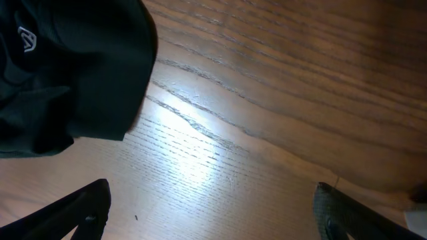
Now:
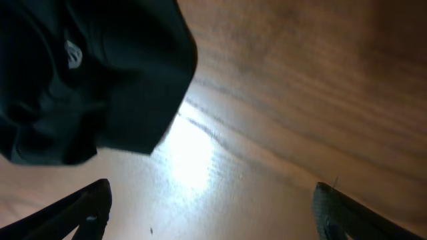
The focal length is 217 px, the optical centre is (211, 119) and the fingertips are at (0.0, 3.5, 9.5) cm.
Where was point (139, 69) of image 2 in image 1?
[100, 52]
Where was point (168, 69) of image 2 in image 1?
[128, 50]
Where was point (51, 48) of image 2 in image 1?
[2, 32]
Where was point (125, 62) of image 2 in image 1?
[83, 45]
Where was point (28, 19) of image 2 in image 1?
out of view
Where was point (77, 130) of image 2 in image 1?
[46, 118]
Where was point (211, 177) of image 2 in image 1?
[194, 162]
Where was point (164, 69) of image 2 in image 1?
[124, 50]
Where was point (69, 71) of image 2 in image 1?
[24, 54]
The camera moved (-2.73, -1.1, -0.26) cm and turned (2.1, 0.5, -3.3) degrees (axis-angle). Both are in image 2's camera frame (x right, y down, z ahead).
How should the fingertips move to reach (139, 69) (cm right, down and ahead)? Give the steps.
In image 1: (100, 52)
Lens distortion: small
Corrected for the turn = (100, 52) rotated by (-2.1, -0.5, 3.3) degrees = (103, 54)
Shift in x = 103 - 139 = -36 px
Pixels from centre = 103 - 211 = -108 px
Depth = (focal length * move right - pixels from centre * move ahead) / shift = (217 * (-2.73) - (-108) * (-0.26)) / (-36) = (-592.41 - 28.08) / (-36) = -620.49 / (-36) = 17.2 cm
Right of the camera = (x - centre x) * depth / focal length = (139 - 211) * 17.2 / 217 = -5.7 cm
Down from the camera = (y - centre y) * depth / focal length = (69 - 119) * 17.2 / 217 = -4.0 cm
Offset = (right, down, depth) - fingertips = (-5.7, -4.0, 17.2) - (0.0, 3.5, 9.5) = (-5.7, -7.5, 7.7) cm
Between the fingers? no
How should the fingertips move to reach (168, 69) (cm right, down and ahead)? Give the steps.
In image 1: (128, 50)
Lens distortion: small
Corrected for the turn = (128, 50) rotated by (-2.1, -0.5, 3.3) degrees = (131, 54)
Shift in x = 131 - 168 = -37 px
Pixels from centre = 131 - 211 = -80 px
Depth = (focal length * move right - pixels from centre * move ahead) / shift = (217 * (-2.73) - (-80) * (-0.26)) / (-37) = (-592.41 - 20.8) / (-37) = -613.21 / (-37) = 16.6 cm
Right of the camera = (x - centre x) * depth / focal length = (168 - 211) * 16.6 / 217 = -3.3 cm
Down from the camera = (y - centre y) * depth / focal length = (69 - 119) * 16.6 / 217 = -3.8 cm
Offset = (right, down, depth) - fingertips = (-3.3, -3.8, 16.6) - (0.0, 3.5, 9.5) = (-3.3, -7.3, 7.1) cm
Between the fingers? no
